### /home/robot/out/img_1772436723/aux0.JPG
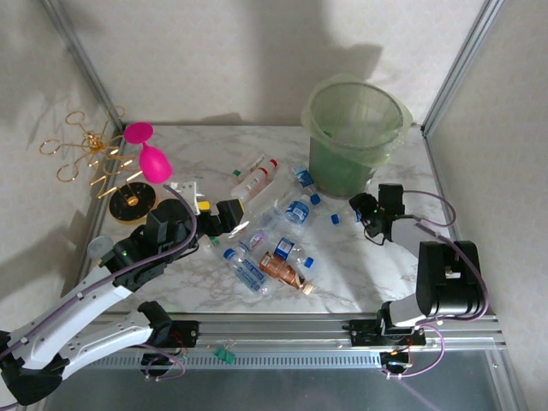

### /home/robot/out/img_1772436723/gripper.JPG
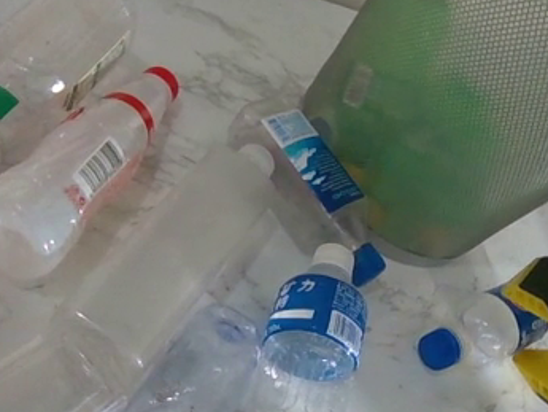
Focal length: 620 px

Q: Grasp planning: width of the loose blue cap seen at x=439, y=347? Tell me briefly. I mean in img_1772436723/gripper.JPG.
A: Just about 3.2 centimeters.
